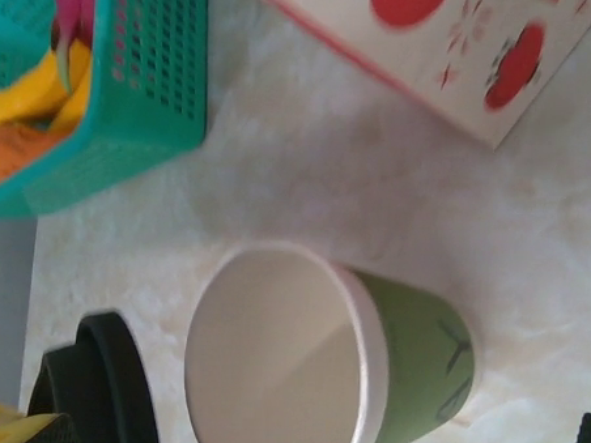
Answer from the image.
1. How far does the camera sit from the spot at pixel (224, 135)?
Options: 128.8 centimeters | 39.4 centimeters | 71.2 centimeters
39.4 centimeters
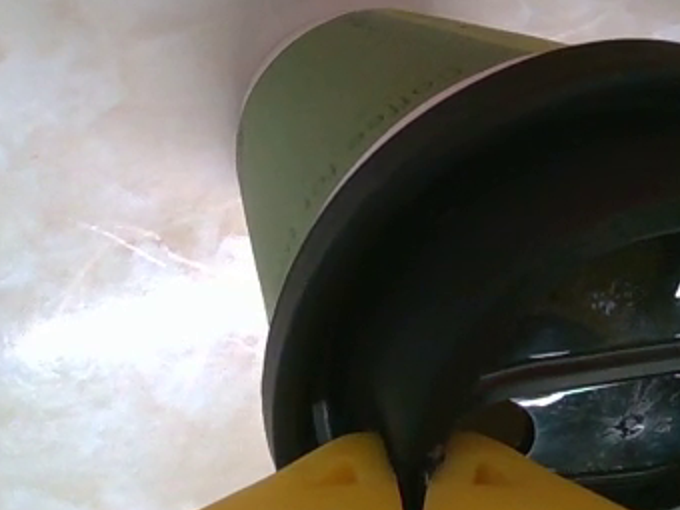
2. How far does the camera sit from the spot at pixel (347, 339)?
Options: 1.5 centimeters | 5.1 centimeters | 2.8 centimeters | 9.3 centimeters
9.3 centimeters
